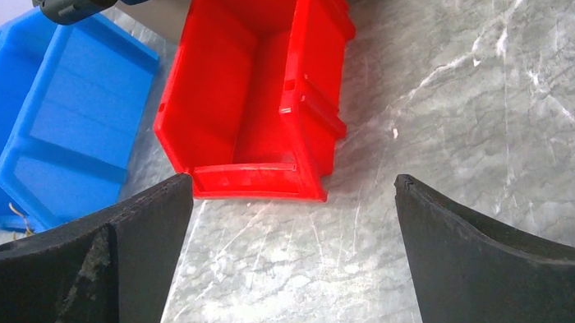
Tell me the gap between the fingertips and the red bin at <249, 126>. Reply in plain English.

The distance separating the red bin at <249, 126> from the fingertips is 177 millimetres.

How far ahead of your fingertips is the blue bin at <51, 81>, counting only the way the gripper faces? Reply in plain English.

Moving straight along its axis, the tool tip reaches the level of the blue bin at <51, 81> after 162 millimetres.

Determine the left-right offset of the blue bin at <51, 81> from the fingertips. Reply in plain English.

To line the gripper up with the blue bin at <51, 81>, it needs to move 227 millimetres left.

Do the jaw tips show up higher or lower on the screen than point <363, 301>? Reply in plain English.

In the camera image, the jaw tips appear higher than point <363, 301>.

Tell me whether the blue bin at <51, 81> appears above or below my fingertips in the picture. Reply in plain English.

In the picture, the blue bin at <51, 81> is above the fingertips.

